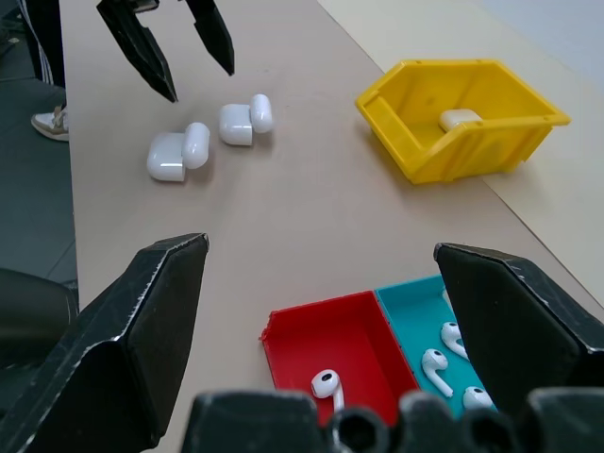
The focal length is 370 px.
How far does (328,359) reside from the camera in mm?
237

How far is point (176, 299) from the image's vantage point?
0.075 m

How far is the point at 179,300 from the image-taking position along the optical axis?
0.251ft

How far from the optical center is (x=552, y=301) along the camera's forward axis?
0.209ft

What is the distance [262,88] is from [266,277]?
0.847ft

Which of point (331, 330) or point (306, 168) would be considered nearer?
point (331, 330)

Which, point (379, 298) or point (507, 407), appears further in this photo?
point (379, 298)

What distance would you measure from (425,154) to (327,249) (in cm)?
12.9

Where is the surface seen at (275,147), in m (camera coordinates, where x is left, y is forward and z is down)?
(0.022, 0.371, -0.076)

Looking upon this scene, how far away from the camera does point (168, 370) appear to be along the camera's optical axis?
0.069 meters

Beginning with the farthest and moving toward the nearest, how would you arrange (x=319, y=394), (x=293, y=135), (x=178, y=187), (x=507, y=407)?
(x=293, y=135), (x=178, y=187), (x=319, y=394), (x=507, y=407)

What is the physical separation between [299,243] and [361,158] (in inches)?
5.24

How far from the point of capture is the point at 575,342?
0.189ft

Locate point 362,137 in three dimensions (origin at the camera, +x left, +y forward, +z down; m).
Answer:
(-0.070, 0.402, -0.094)

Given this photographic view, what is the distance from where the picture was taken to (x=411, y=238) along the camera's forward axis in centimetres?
31.9

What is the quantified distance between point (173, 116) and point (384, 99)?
222 millimetres

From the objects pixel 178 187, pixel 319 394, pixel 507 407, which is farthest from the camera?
pixel 178 187

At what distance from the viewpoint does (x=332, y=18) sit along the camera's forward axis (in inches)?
24.48

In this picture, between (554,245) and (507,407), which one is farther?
(554,245)

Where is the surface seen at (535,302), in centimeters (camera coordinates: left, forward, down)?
(-4.1, 6.4, 1.4)

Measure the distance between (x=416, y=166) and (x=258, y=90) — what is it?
0.677ft

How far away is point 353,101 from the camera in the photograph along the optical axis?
445 mm

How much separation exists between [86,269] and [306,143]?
230 mm
